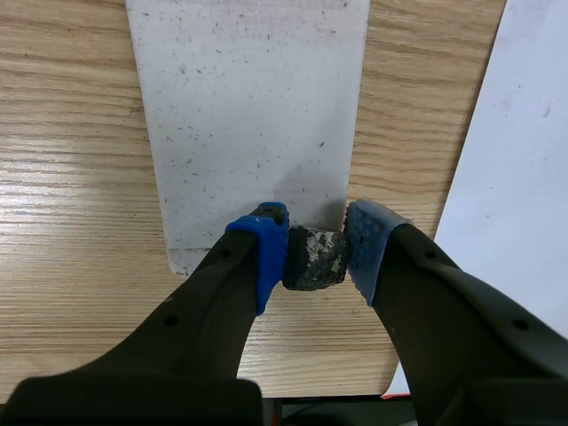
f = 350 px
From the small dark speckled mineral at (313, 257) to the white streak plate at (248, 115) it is 5.5 cm.
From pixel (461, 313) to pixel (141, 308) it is 12.2 cm.
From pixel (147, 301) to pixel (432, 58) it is 13.7 cm.
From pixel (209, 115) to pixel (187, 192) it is 2.5 cm.
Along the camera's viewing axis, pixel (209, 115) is 9.7 cm out.
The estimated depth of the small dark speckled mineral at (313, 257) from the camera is 12.5 cm.
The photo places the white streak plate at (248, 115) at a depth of 9.7 cm.
